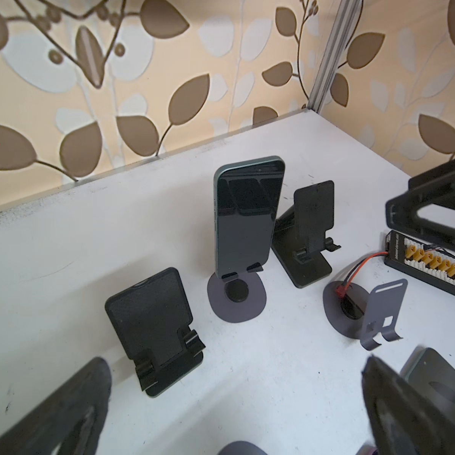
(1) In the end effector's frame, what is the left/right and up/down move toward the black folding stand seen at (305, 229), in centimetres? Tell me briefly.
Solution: It's 9.6cm right and 7.3cm down.
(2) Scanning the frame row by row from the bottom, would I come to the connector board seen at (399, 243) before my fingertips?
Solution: No.
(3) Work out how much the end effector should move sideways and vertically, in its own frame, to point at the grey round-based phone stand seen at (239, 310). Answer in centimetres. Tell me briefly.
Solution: The gripper should go 0.5cm right and 16.4cm down.
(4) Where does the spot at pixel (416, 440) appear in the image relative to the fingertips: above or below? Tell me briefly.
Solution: In the image, the spot at pixel (416, 440) is below the fingertips.
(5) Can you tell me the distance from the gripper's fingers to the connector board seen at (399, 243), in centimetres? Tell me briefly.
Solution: My estimate: 44.7cm.
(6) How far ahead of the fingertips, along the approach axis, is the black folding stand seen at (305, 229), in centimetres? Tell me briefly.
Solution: 24.8cm along the approach axis.
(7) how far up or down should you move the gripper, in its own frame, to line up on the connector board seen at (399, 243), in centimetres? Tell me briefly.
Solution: Move 13.5cm down.
